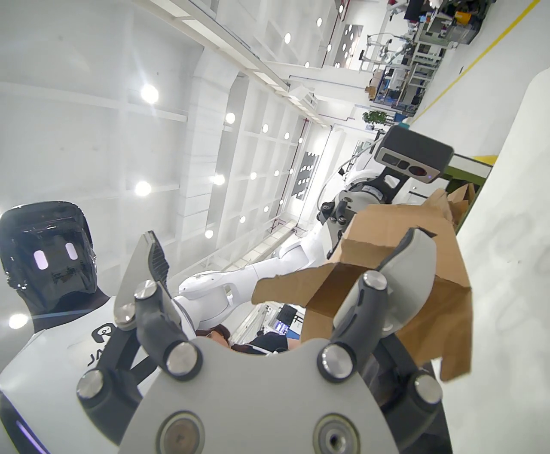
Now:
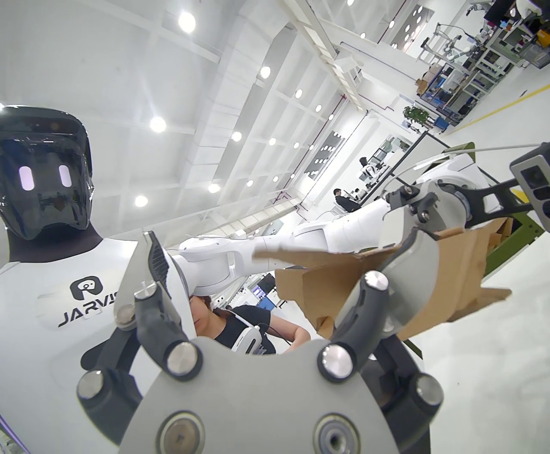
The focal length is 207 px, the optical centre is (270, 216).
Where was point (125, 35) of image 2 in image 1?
[97, 118]
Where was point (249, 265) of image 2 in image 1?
[244, 293]
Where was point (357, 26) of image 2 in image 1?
[299, 58]
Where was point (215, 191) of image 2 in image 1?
[211, 235]
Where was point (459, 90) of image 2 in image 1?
[405, 85]
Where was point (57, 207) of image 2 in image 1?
[68, 279]
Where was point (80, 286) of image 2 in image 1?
[99, 332]
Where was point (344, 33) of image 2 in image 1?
[290, 68]
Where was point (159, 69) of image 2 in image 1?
[134, 140]
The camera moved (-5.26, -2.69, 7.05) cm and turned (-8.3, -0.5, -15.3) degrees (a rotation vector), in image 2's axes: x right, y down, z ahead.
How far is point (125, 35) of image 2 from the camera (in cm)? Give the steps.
Same point in image 1: (97, 118)
Lens distortion: too large to triangulate
Depth ≈ 246.9 cm
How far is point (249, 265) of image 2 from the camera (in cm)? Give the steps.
Same point in image 1: (244, 293)
Lens distortion: small
Without the rotation = (244, 293) rotated by (8.3, 0.5, 15.3) degrees = (232, 252)
Parallax in x = 232 − 249 = -17 px
Pixels from centre = 232 − 270 = -38 px
Depth = (focal length × move right − pixels from centre × move ahead) ÷ parallax = (207 × (-5.26) − (-38) × 7.05) ÷ (-17) = (-1088.82 − (-267.9)) ÷ (-17) = -820.92 ÷ (-17) = 48.3 cm
